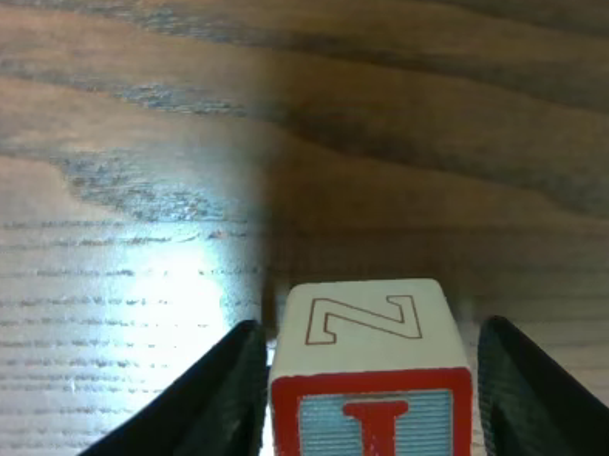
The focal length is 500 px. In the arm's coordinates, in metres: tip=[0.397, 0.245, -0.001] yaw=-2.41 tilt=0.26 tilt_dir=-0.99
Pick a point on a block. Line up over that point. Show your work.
Block: pixel (373, 391)
Going straight down, the gripper lands at: (365, 359)
Gap right in the picture ≈ 0.001 m
Gap up in the picture ≈ 0.007 m, ignoring height (the point only appears below the landing spot because of the viewpoint)
Picture right, in the arm's axes = (cos(yaw), sin(yaw)) = (cos(-2.41), sin(-2.41)) = (-0.744, -0.668)
Picture up, in the arm's axes = (-sin(yaw), cos(yaw)) = (0.668, -0.744)
Move = gap right × picture right + gap up × picture up = 0.001 × (-0.744, -0.668) + 0.007 × (0.668, -0.744) = (0.004, -0.006) m
Target = tip + move = (0.397, 0.245) + (0.004, -0.006) = (0.401, 0.239) m
Length of the move = √(0.004² + (-0.006)²) = 0.007 m
Lined up already (within 0.02 m)? 0.007 < 0.02, so yes
